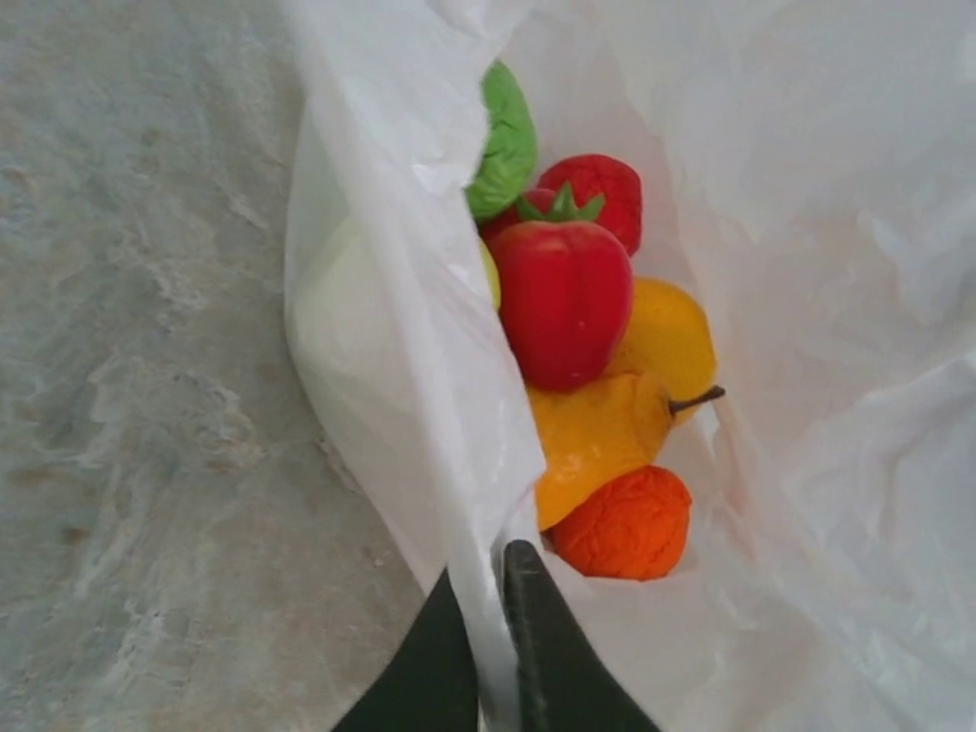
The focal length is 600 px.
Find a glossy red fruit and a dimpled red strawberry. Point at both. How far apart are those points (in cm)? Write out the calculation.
Glossy red fruit: pixel (560, 299), depth ~ 20.8 cm
Dimpled red strawberry: pixel (607, 191), depth ~ 29.8 cm
Gap in the image plane ~ 7.4 cm
Depth gap = 29.8 - 20.8 = 9.0 cm
Total distance = sqrt(gap in the image plane**2 + depth gap**2) = sqrt(7.4**2 + 9.0**2) = 11.7 cm
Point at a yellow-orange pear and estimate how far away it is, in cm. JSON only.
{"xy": [592, 439], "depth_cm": 21.1}
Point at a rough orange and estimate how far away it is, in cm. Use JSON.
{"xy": [622, 522], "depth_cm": 24.1}
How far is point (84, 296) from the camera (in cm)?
16.4
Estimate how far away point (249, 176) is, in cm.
21.4
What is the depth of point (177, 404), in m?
0.174
